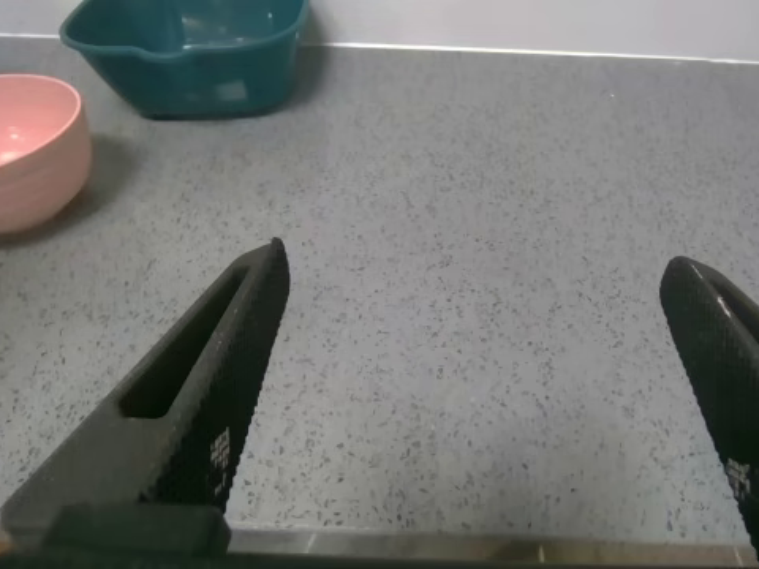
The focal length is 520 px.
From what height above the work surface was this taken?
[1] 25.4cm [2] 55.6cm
[1] 25.4cm
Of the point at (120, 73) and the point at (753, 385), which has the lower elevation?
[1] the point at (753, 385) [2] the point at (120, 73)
[2] the point at (120, 73)
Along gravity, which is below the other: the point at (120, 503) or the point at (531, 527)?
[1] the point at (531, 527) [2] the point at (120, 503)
[1] the point at (531, 527)
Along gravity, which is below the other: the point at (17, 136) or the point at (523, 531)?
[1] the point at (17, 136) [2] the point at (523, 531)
[2] the point at (523, 531)
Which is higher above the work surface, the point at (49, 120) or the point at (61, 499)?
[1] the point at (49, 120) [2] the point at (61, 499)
[2] the point at (61, 499)
